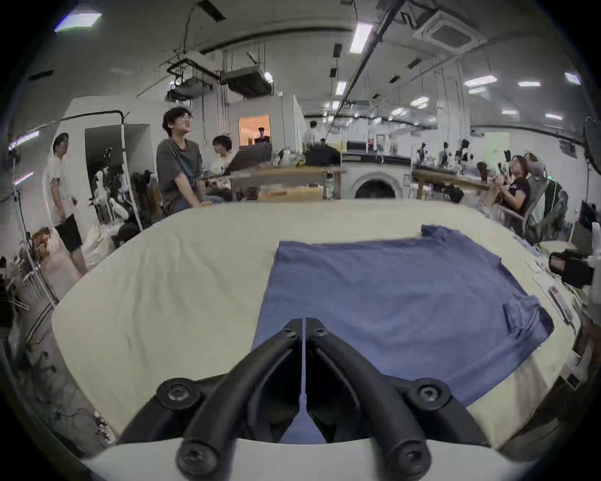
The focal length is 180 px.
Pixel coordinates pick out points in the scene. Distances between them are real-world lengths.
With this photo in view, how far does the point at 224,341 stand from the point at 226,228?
49.5cm

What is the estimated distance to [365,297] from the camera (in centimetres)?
30.3

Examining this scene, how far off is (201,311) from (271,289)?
5.61 inches

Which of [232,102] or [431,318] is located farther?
[232,102]

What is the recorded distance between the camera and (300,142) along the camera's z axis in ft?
19.797

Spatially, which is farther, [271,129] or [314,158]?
[271,129]

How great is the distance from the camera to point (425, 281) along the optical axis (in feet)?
1.044

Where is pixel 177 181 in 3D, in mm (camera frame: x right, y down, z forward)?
(-878, -427, 1027)

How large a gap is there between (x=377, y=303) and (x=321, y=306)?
10.0 cm

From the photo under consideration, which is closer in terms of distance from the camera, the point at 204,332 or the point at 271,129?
the point at 204,332

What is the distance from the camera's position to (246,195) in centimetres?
171.7

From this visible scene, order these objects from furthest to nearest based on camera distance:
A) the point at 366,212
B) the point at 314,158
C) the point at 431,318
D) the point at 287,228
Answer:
1. the point at 314,158
2. the point at 366,212
3. the point at 287,228
4. the point at 431,318

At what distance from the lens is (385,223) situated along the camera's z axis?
2.081ft

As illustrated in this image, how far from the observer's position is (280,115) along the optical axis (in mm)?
4930

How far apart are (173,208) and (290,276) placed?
1248 mm

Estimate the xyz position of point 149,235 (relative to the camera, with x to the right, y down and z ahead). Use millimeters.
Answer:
(-689, -27, 622)

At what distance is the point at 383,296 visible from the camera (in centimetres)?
30.1

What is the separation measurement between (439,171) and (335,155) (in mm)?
920

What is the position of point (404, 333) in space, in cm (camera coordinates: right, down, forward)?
(16.0, 14.2, 22.3)

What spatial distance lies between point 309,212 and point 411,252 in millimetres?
477

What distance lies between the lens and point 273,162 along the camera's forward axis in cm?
125.1

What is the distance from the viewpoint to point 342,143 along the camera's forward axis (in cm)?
655.3

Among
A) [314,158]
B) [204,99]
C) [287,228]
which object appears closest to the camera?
[287,228]
